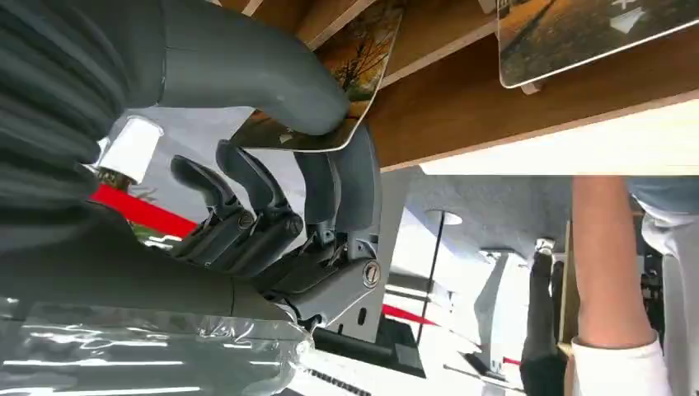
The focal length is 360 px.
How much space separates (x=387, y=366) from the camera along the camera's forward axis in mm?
872

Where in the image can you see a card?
(363, 66)
